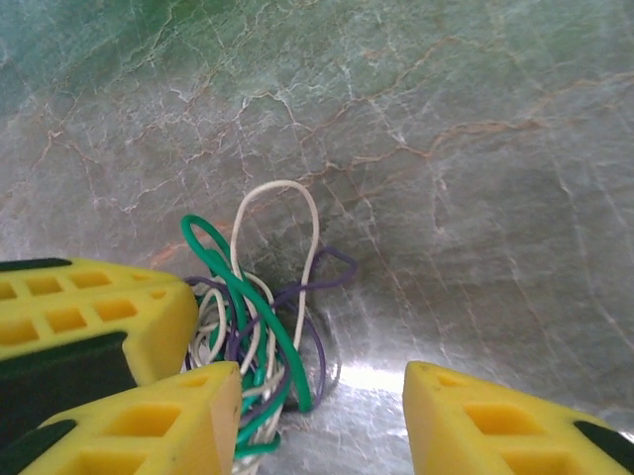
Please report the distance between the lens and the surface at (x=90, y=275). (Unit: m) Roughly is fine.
About 0.12 m.
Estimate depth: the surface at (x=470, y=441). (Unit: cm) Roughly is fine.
About 6 cm.
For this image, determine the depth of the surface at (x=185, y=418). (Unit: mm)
About 65 mm.
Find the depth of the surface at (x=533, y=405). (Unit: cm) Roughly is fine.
About 7 cm.
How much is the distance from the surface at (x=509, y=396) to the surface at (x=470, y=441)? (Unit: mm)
About 19 mm.
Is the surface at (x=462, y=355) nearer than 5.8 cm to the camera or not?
No.
